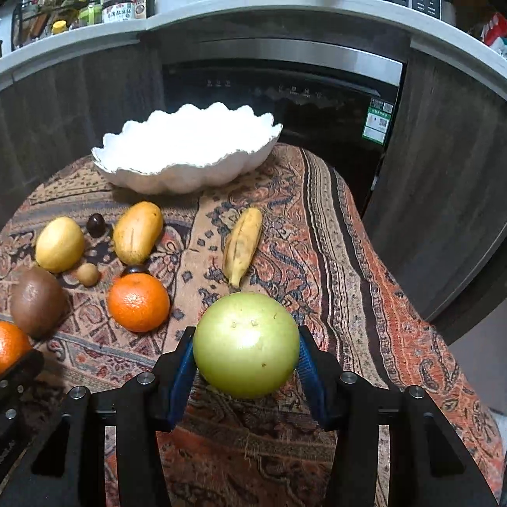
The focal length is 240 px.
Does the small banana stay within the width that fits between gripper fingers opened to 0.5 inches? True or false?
false
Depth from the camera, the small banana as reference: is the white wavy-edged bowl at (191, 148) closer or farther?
farther
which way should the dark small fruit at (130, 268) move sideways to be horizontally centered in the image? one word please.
right
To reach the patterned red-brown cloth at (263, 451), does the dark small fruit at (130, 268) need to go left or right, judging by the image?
right
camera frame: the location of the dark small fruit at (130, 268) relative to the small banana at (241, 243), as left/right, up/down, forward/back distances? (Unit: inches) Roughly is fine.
4 to the left; 1 down; 0 back
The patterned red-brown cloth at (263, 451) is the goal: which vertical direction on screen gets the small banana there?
down
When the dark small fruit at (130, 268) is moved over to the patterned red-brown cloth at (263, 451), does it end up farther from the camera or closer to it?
closer
